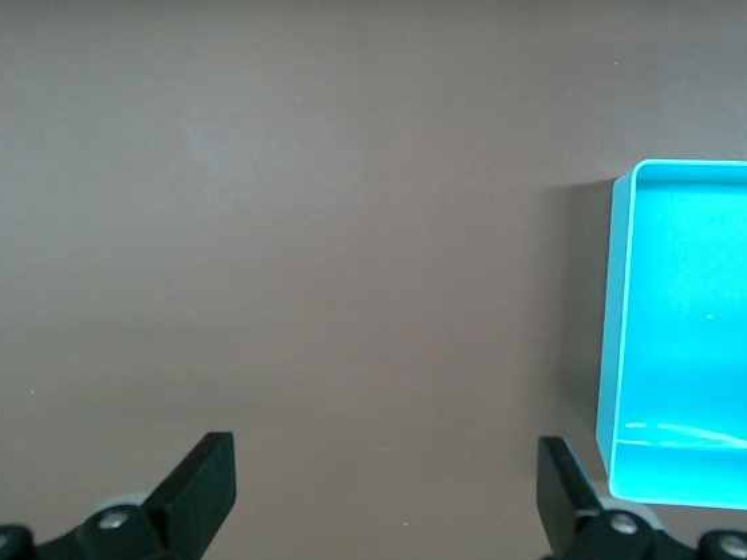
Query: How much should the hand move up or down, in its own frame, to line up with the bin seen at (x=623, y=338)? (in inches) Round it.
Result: The up/down offset of the bin seen at (x=623, y=338) from the tool axis, in the end effector's frame, is 2 inches down.
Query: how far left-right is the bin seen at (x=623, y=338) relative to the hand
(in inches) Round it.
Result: Roughly 8 inches right for the bin seen at (x=623, y=338).
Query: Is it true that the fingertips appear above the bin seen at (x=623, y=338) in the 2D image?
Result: No.
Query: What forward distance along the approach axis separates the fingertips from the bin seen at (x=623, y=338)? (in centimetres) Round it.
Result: 30 centimetres along the approach axis.
